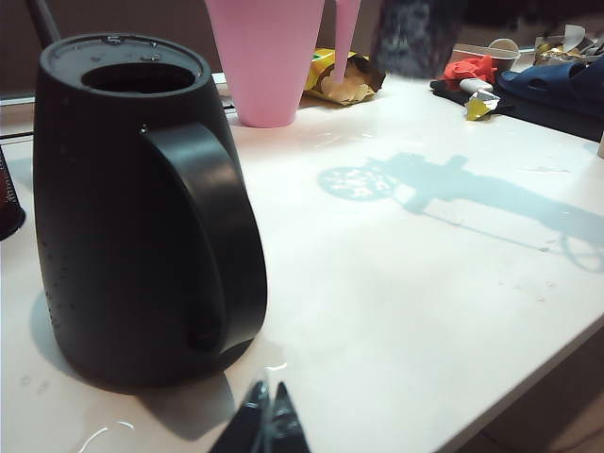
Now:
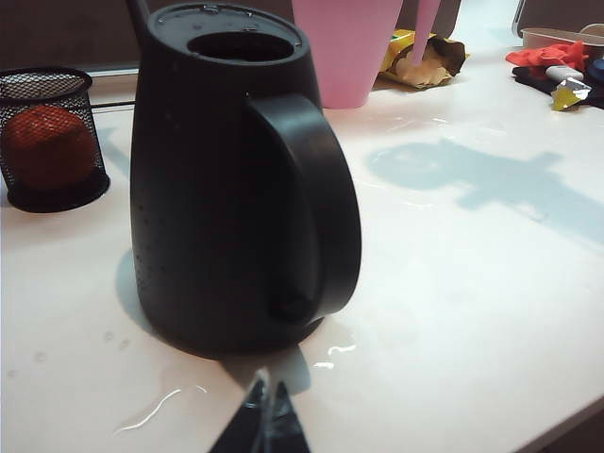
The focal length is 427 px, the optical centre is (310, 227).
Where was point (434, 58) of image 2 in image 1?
[357, 76]
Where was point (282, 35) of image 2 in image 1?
[184, 64]
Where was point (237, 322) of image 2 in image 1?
[157, 353]
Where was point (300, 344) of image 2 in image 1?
[226, 371]
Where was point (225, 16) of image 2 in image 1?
[128, 46]
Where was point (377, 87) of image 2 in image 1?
[304, 105]
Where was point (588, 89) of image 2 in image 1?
[497, 99]
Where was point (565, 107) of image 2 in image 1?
[478, 116]
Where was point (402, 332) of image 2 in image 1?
[330, 345]
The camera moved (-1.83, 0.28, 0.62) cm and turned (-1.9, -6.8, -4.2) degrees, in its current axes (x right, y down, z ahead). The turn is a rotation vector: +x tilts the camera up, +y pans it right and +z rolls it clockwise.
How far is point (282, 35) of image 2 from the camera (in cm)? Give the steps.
Same point in image 1: (184, 64)
Lens distortion: small
Without the rotation = (184, 64) rotated by (1.9, 6.8, 4.2) degrees = (249, 45)
Disparity in x = 249 - 282 = -33 px
Pixels from centre = 249 - 310 = -61 px
Depth = (focal length * move right - pixels from centre * move ahead) / disparity = (427 * (-1.83) - (-61) * 0.62) / (-33) = (-781.41 - (-37.82)) / (-33) = -743.59 / (-33) = 22.5 cm
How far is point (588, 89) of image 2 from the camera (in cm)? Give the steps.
Same point in image 1: (497, 99)
Lens distortion: small
Without the rotation = (497, 99) rotated by (1.9, 6.8, 4.2) degrees = (574, 92)
Disparity in x = 574 - 588 = -14 px
Pixels from centre = 574 - 310 = 264 px
Depth = (focal length * move right - pixels from centre * move ahead) / disparity = (427 * (-1.83) - 264 * 0.62) / (-14) = (-781.41 - 163.68) / (-14) = -945.09 / (-14) = 67.5 cm
